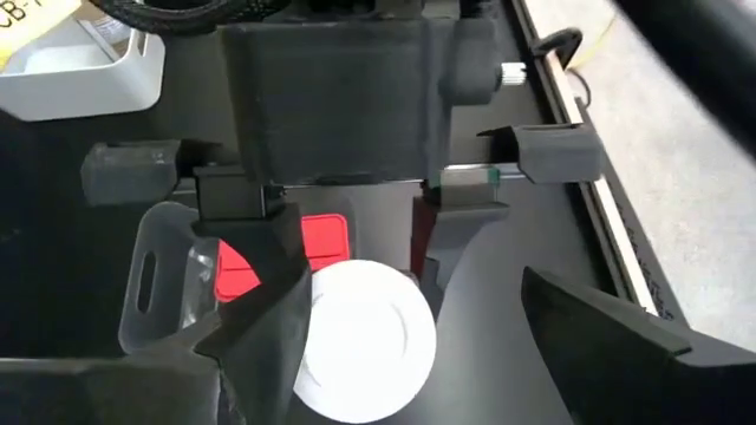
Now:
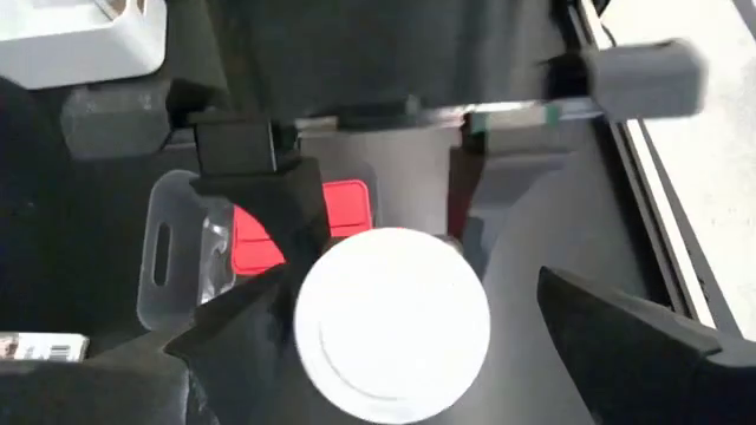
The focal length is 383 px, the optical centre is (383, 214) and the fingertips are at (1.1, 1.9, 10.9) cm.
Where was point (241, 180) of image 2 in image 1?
[234, 223]
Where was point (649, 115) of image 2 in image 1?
[563, 179]
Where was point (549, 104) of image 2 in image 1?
[490, 167]
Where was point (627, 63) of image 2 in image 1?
[543, 140]
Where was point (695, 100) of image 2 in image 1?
[596, 170]
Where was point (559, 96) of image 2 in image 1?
[496, 161]
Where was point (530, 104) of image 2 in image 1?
[475, 166]
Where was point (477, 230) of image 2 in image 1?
[434, 268]
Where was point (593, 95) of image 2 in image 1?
[519, 163]
